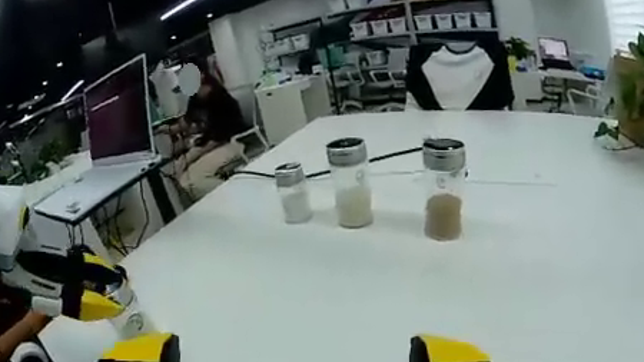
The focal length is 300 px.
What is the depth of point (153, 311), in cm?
35.8
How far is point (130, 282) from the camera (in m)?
0.43
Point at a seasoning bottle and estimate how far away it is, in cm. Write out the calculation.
Pixel: (347, 153)
Edges: (344, 139), (359, 227)
Size in pixels = √((359 - 344)² + (227 - 139)²) = 89 px
Actual size ≈ 12.8 cm
Depth = focal length × actual size / size in pixels = 300 × 12.8 / 89 = 43.1 cm
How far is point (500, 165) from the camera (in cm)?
50.6
